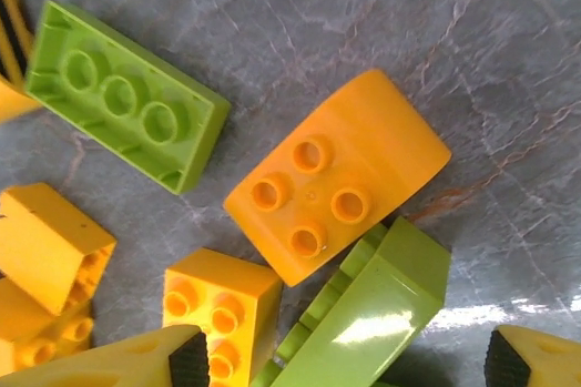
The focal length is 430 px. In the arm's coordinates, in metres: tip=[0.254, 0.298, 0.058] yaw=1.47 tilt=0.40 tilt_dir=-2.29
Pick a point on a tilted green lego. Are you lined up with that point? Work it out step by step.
Tilted green lego: at (357, 346)
Where the gripper would land: (359, 322)
Offset right in the picture ≈ 0.000 m
Offset up in the picture ≈ -0.007 m
Picture right, in the arm's axes = (cos(yaw), sin(yaw)) = (cos(1.47), sin(1.47)) = (0.101, 0.995)
Picture up, in the arm's axes = (-sin(yaw), cos(yaw)) = (-0.995, 0.101)
Move = offset right · picture right + offset up · picture up = 0.000 · (0.101, 0.995) + (-0.007) · (-0.995, 0.101) = (0.007, -0.001) m
New position = tip + move = (0.254, 0.298) + (0.007, -0.001) = (0.261, 0.297) m
Distance to move = √(0.007² + (-0.001)²) = 0.007 m
Lined up (within 0.02 m)? 0.007 < 0.02, so yes
